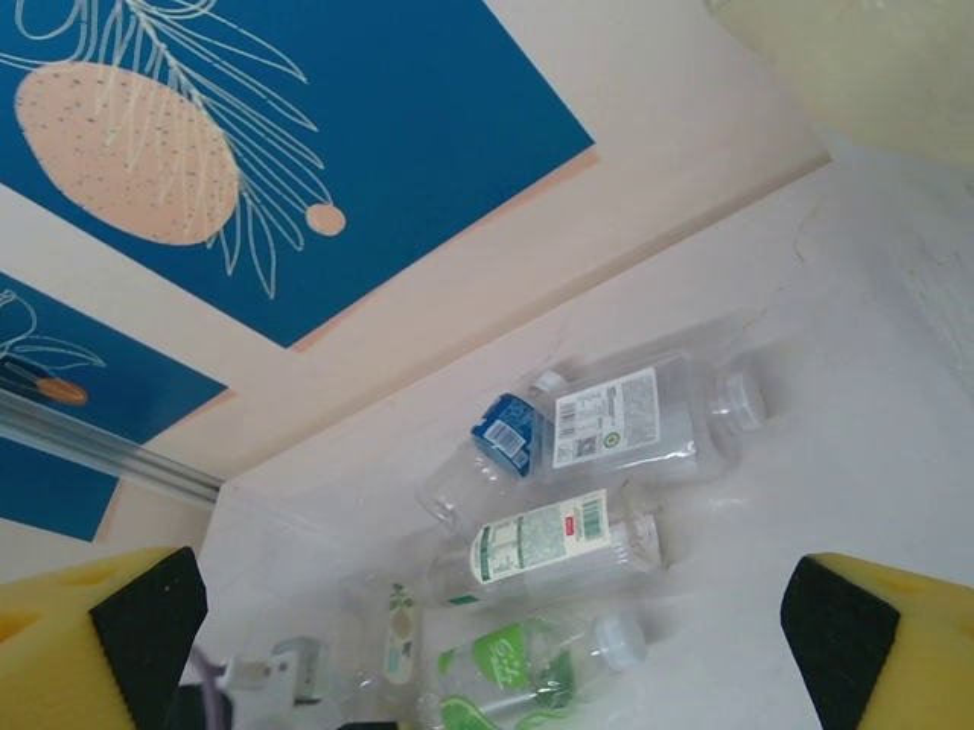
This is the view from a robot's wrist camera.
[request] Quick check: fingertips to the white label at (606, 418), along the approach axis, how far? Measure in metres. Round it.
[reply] 0.30
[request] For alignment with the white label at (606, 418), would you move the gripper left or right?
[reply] right
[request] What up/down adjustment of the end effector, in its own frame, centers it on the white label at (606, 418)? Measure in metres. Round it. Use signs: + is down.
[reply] 0.15
